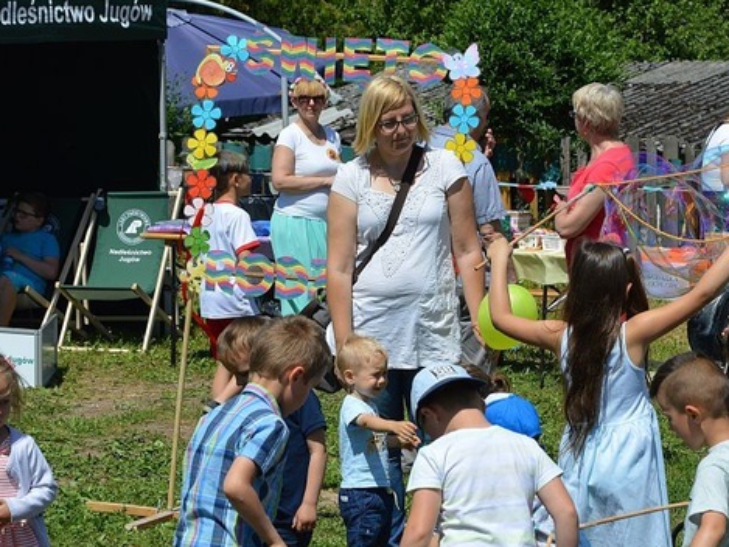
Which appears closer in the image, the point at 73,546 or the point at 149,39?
the point at 73,546

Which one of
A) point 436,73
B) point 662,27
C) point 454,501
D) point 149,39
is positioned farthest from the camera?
point 662,27

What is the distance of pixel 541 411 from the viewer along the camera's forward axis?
9.93m

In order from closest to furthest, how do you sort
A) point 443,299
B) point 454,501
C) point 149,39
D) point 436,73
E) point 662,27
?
point 454,501 < point 443,299 < point 436,73 < point 149,39 < point 662,27

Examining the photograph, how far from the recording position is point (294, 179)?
9.03 m

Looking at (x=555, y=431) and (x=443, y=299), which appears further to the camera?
(x=555, y=431)

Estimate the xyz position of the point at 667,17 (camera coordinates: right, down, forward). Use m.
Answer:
(5.12, -4.32, 29.65)

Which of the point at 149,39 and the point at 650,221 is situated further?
the point at 149,39

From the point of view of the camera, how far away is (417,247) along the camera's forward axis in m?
6.22

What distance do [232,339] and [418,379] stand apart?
3.70ft

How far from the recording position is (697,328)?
7.93m

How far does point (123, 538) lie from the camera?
7.39 meters

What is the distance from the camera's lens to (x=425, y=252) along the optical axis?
6231 millimetres

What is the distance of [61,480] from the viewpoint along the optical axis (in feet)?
27.8

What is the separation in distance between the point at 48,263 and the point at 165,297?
89 centimetres

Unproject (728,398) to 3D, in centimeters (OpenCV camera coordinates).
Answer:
(98, 34, 472)

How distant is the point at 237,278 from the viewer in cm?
852

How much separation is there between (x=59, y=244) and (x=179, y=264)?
0.95 m

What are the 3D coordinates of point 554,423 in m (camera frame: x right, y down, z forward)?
(1.04, 0.82, 9.61)

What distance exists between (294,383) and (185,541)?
1.69 ft

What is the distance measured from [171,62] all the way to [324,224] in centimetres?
1049

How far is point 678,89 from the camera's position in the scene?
26181mm

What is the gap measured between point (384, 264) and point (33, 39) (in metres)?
6.72
